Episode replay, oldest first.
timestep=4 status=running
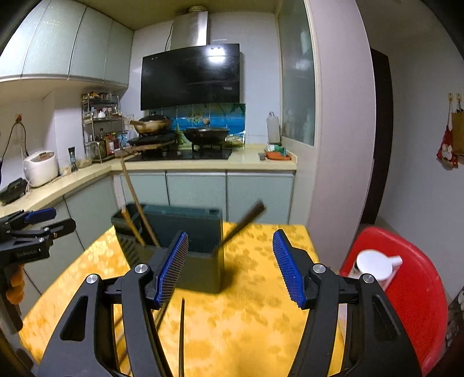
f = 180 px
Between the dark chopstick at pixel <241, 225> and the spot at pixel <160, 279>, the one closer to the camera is the spot at pixel <160, 279>.
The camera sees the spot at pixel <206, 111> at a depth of 137.8cm.
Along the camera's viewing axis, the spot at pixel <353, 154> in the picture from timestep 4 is 62.3cm out.
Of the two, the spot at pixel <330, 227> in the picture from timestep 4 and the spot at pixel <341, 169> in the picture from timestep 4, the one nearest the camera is the spot at pixel <341, 169> in the picture from timestep 4.
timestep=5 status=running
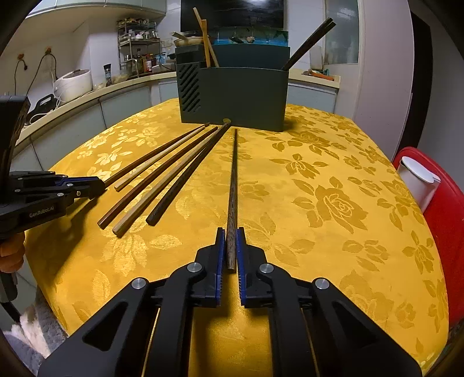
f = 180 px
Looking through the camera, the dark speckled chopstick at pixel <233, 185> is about 17.6cm away.
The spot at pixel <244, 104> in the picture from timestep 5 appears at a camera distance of 28.7cm.
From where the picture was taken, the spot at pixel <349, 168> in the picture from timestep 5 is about 21.2cm away.
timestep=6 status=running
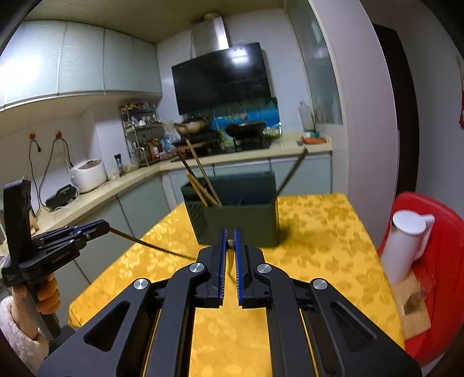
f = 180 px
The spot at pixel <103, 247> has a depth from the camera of 73.0cm.
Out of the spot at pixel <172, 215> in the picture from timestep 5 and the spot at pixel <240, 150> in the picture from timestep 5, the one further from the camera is the spot at pixel <240, 150> in the picture from timestep 5.
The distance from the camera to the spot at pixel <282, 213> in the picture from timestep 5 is 15.0cm.
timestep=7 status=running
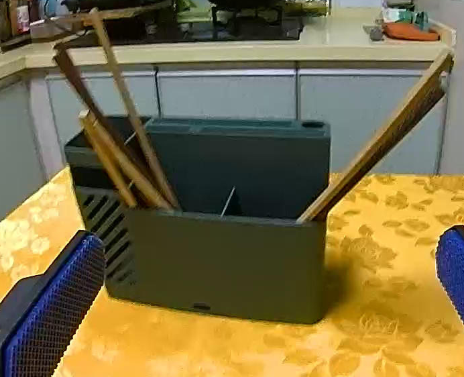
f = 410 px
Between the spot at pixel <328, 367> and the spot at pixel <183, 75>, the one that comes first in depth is the spot at pixel <328, 367>.
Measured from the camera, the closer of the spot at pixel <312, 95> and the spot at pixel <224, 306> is the spot at pixel <224, 306>.
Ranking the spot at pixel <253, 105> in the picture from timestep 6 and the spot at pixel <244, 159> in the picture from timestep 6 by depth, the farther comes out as the spot at pixel <253, 105> in the picture from timestep 6.
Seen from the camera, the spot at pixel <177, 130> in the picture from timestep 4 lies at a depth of 145.2cm.
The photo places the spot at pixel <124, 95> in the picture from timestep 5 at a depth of 79.8cm.
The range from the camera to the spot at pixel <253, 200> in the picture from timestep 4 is 102.4cm.
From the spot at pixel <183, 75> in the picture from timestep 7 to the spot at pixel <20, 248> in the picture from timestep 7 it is 67.6cm.
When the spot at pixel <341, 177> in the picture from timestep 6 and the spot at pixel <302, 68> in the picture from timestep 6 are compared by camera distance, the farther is the spot at pixel <302, 68> in the picture from timestep 6.
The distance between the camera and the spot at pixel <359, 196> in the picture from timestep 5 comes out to 16.6cm.
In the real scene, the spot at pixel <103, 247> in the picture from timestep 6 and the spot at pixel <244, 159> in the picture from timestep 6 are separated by 96.9cm, point to point.
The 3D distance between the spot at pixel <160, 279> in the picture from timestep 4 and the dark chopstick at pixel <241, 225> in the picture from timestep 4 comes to 16.6cm.
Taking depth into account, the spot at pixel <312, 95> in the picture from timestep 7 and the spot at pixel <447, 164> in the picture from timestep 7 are 38.7cm apart.
